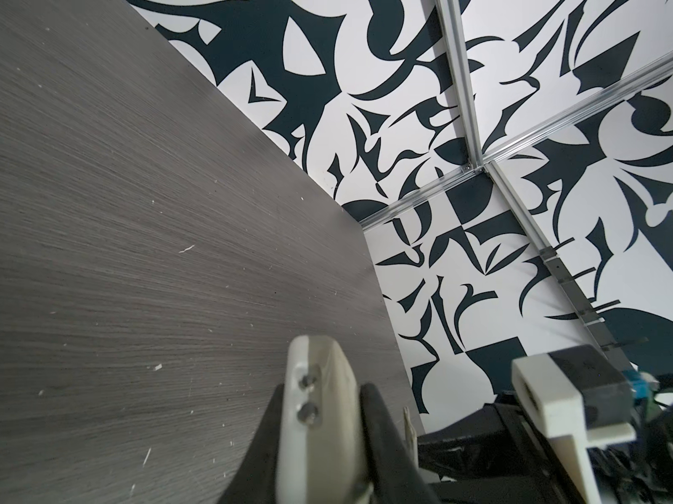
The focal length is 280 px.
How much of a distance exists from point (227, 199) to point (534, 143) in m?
0.919

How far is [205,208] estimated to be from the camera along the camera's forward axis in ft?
1.149

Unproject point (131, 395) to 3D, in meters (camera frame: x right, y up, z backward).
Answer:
(-0.154, -0.100, -0.208)

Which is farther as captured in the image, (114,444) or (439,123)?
(439,123)

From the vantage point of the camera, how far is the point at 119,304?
0.223 metres

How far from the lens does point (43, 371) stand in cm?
17.2

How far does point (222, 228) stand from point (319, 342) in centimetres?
32.1

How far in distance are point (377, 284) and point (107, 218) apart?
75.1 centimetres

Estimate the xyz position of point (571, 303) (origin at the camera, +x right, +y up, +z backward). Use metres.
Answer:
(0.572, -0.117, -0.721)

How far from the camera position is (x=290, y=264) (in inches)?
18.91

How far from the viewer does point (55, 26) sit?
0.848ft

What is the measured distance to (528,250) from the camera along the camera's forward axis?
797 mm

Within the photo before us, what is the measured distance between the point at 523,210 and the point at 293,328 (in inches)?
28.61

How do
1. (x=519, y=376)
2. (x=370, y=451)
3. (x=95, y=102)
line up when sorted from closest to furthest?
1. (x=370, y=451)
2. (x=519, y=376)
3. (x=95, y=102)

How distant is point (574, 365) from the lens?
6.65 inches

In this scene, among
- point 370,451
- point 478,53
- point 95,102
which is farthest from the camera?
point 478,53

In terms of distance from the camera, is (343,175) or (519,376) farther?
(343,175)

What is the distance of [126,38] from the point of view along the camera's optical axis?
0.336 m

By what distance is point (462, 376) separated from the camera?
792 mm

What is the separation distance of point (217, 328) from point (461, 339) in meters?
0.717

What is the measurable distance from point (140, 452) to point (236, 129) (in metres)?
0.451

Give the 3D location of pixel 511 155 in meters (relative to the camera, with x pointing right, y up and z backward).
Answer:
(0.538, 0.280, -0.885)
